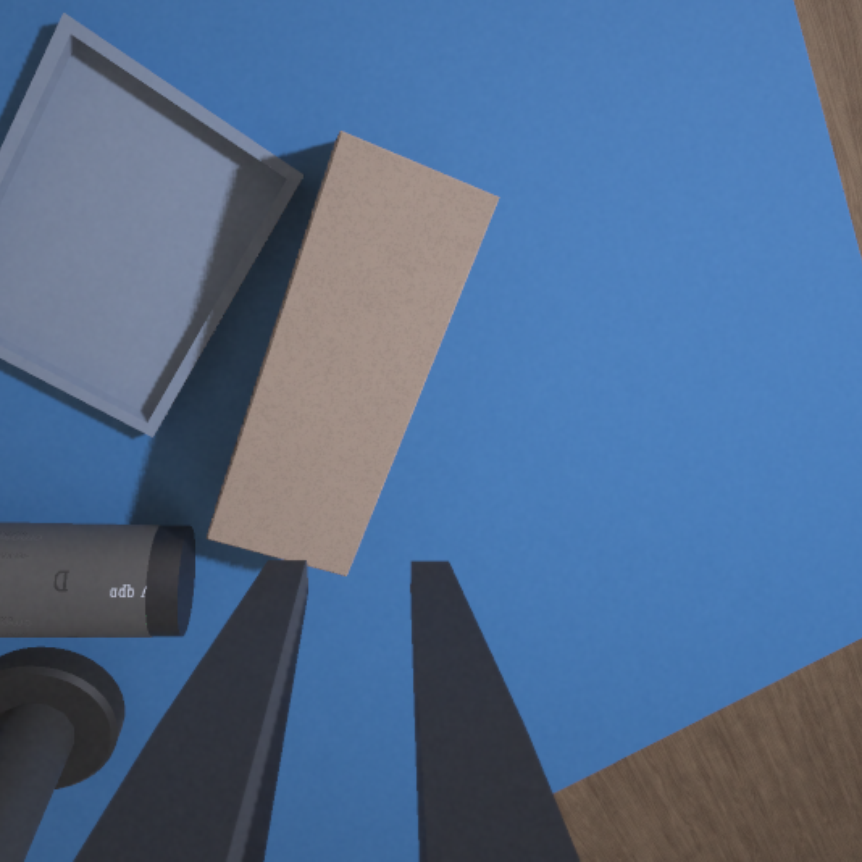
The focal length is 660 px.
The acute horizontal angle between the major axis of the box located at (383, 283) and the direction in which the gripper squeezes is 69 deg.
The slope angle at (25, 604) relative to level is 7 deg.
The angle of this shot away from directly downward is 22 deg.
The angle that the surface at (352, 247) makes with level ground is 0 deg.
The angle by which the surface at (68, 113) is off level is 0 deg.
